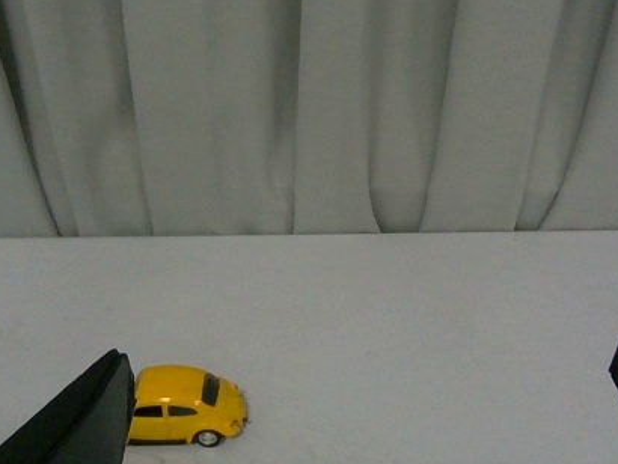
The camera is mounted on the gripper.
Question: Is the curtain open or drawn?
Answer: Drawn across

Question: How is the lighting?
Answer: The lighting is rather dim and soft, giving the scene a muted look.

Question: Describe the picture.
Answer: A small yellow toy car sits on a pale surface in front of a grey curtain, with dark gripper fingers at the edges.

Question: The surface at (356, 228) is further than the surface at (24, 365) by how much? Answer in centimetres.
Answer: about 14.2 cm

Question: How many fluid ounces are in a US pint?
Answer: There are 16 US fluid ounces in a US pint.

